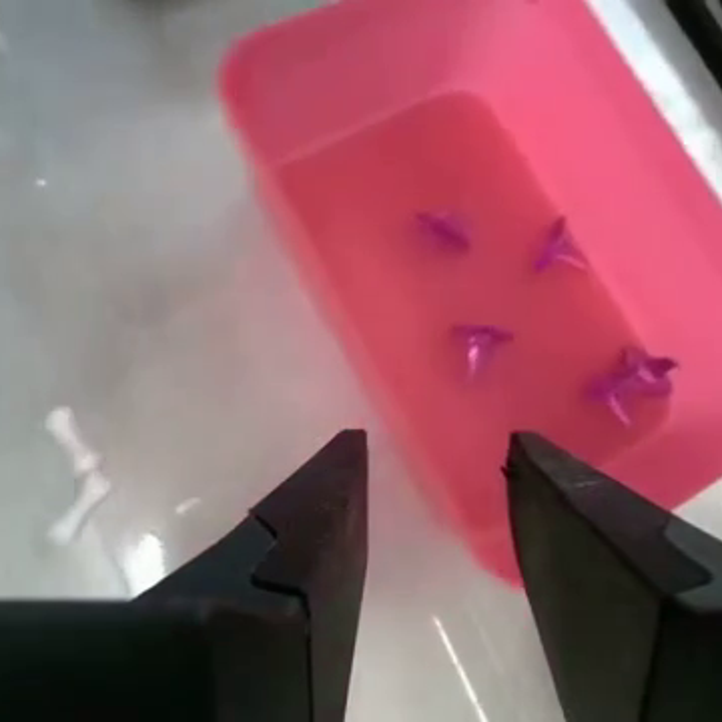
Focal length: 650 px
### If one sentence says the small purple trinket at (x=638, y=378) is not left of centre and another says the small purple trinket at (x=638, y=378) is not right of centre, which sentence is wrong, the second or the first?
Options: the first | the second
the second

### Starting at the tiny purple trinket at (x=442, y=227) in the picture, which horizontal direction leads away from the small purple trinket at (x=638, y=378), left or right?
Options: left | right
left

